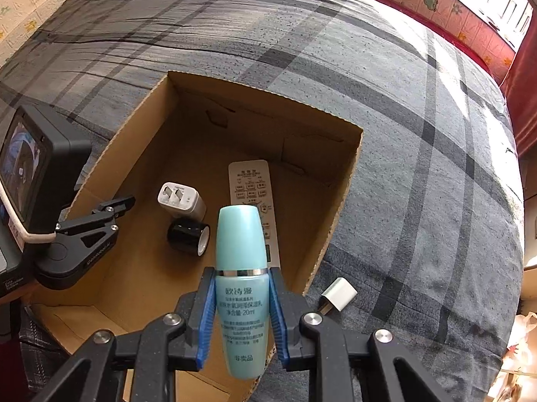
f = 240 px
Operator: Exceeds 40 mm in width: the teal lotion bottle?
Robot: No.
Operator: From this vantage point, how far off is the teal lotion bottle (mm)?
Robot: 102 mm.
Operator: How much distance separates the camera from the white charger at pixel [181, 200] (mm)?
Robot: 238 mm.
